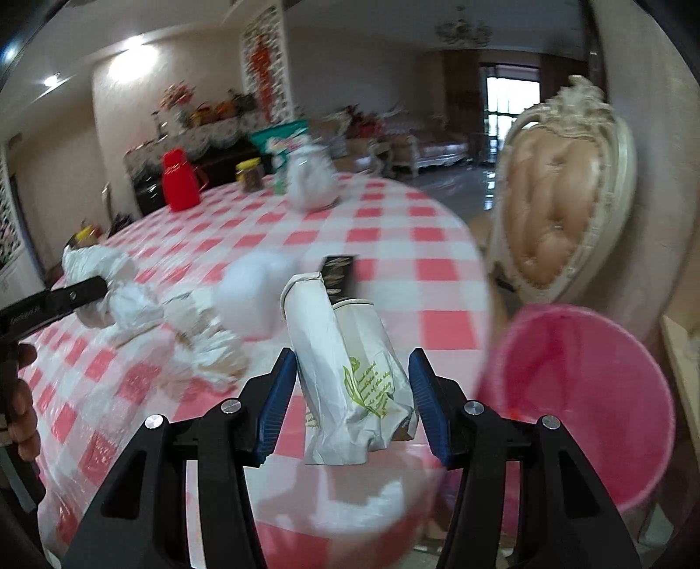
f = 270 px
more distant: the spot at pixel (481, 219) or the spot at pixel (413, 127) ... the spot at pixel (413, 127)
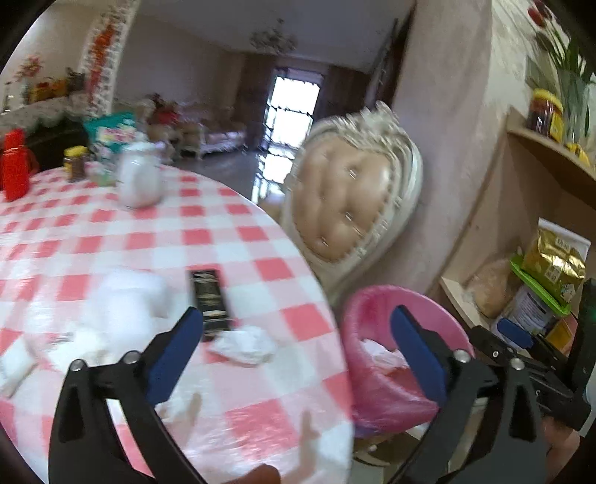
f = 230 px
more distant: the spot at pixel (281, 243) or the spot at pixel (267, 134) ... the spot at pixel (267, 134)
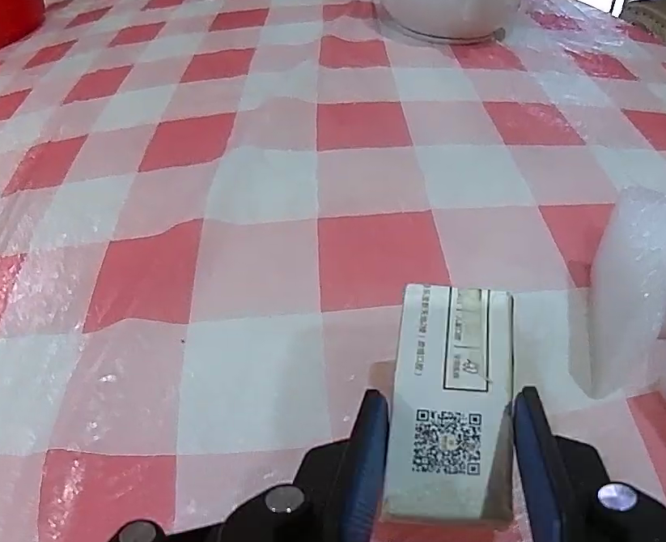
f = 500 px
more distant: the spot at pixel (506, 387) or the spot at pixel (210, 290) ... the spot at pixel (210, 290)
